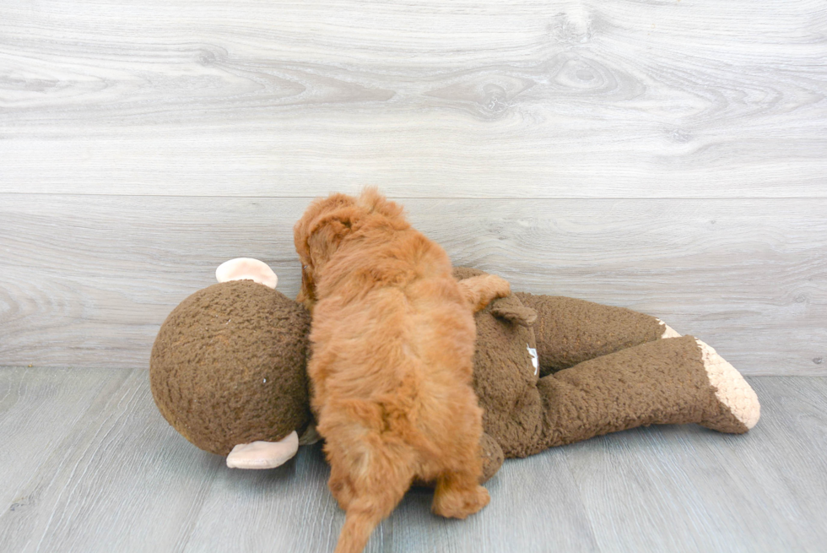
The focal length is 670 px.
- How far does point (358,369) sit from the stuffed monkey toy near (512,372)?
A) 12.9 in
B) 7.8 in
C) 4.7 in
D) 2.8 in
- B
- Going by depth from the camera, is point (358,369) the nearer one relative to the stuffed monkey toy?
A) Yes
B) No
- A
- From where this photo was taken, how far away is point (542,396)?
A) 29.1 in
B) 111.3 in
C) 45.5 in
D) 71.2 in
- A
